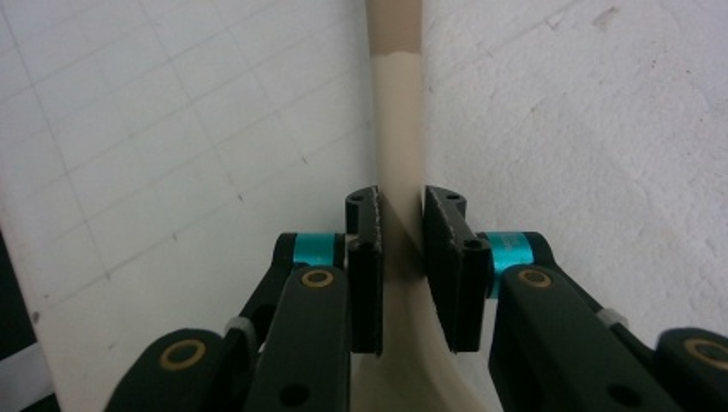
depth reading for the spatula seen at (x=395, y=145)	0.11 metres
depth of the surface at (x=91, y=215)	0.12 metres
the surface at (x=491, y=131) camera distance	0.12 metres
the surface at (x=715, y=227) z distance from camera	0.11 metres
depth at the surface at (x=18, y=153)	0.13 metres
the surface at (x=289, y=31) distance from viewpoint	0.13 metres
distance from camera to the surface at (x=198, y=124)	0.13 metres
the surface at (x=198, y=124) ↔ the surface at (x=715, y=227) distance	0.16 metres
